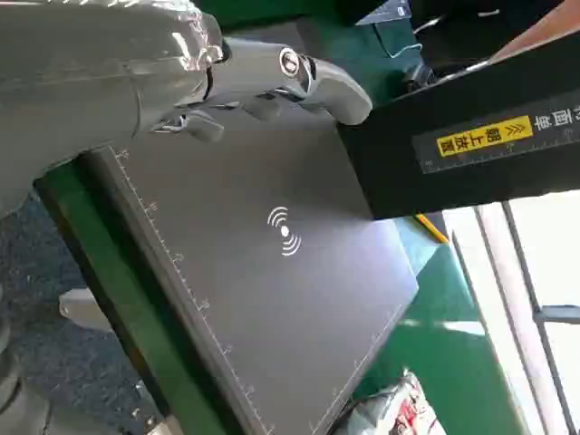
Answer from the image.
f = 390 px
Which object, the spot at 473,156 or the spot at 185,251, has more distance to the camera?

spot at 473,156

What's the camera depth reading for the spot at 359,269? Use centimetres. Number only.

52.0

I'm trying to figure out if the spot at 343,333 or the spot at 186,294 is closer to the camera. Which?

spot at 186,294

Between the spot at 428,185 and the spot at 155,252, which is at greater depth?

spot at 428,185

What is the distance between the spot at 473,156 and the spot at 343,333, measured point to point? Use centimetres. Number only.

25.9

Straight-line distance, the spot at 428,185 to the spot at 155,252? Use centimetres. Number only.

35.0

